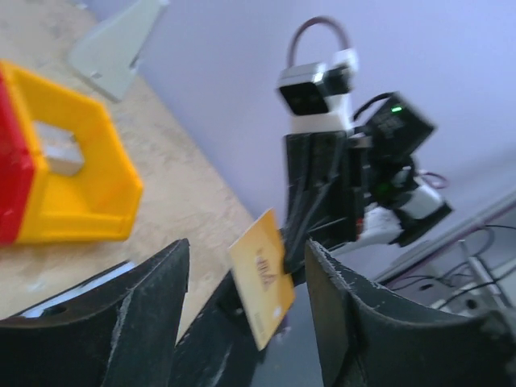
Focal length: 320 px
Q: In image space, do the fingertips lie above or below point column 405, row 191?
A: below
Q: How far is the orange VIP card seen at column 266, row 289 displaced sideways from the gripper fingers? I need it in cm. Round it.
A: right by 1
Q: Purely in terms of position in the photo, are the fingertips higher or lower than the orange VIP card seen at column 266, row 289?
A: higher
